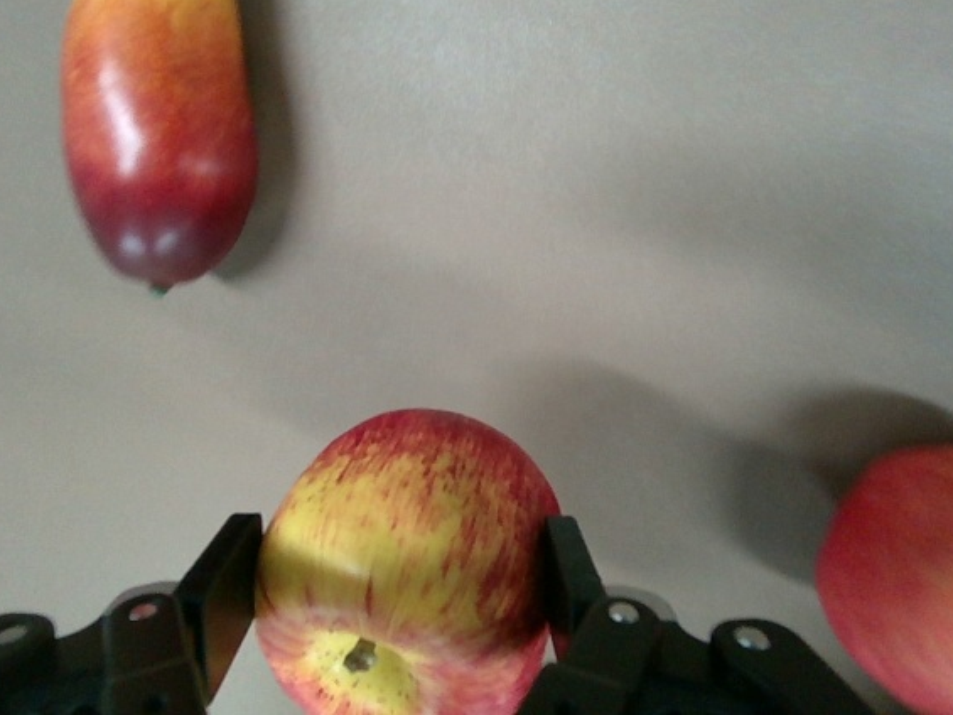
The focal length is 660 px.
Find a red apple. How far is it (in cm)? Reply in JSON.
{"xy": [909, 572], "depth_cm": 17.0}
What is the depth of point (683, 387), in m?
0.231
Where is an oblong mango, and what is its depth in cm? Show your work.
Pixel: (159, 98)
Edge pixels: (63, 121), (250, 95)
Size in the image = √((250 - 63)² + (121 - 95)²) = 189 px
Physical size ≈ 6.1 cm
Depth = focal length × physical size / size in the image = 660 × 6.1 / 189 = 21.3 cm
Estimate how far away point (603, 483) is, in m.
0.251
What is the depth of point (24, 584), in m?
0.383
